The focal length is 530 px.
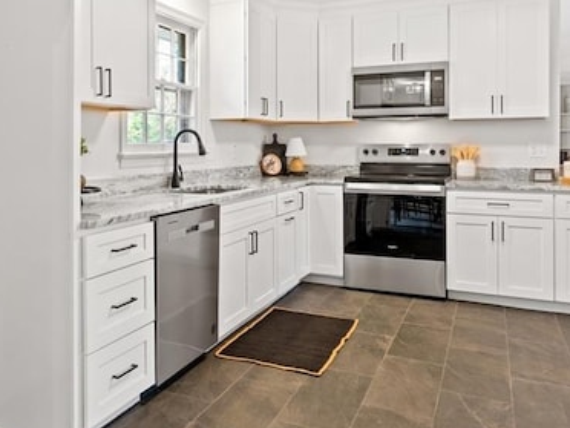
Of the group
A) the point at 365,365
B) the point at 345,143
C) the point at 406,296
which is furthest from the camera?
the point at 345,143

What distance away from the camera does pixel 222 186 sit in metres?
3.61

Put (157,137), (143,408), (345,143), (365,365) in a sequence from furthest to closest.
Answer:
1. (345,143)
2. (157,137)
3. (365,365)
4. (143,408)

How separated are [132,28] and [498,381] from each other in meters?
2.56

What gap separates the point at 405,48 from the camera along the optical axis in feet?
14.6

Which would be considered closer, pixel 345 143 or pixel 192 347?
pixel 192 347

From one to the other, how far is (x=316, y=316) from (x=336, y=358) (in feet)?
2.25

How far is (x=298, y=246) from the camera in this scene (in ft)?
14.0

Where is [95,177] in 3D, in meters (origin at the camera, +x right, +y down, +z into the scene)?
(-1.09, -0.21, 2.97)

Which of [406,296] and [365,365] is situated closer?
[365,365]

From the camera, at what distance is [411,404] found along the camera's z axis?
2507mm

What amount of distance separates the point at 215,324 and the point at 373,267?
1.75 m

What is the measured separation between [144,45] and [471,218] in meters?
2.63

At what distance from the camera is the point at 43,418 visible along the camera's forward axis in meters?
2.03

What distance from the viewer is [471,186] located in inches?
158

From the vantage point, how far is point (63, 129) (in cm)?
187

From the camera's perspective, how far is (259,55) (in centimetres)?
426

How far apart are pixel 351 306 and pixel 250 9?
2.38m

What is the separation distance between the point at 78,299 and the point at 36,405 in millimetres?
480

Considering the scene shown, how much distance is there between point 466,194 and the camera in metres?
4.02

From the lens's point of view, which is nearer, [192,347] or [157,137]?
[192,347]

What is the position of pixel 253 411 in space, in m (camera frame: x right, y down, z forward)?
(-0.14, 0.86, 2.38)

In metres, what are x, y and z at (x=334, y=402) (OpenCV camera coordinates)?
(0.22, 0.85, 2.49)
